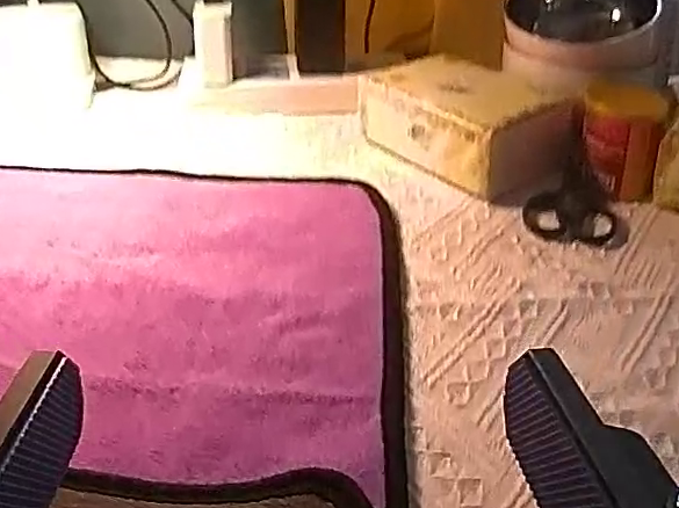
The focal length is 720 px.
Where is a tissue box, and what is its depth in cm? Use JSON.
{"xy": [478, 127], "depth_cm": 42.3}
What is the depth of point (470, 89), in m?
0.465
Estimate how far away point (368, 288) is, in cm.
35.5
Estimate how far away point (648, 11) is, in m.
0.481
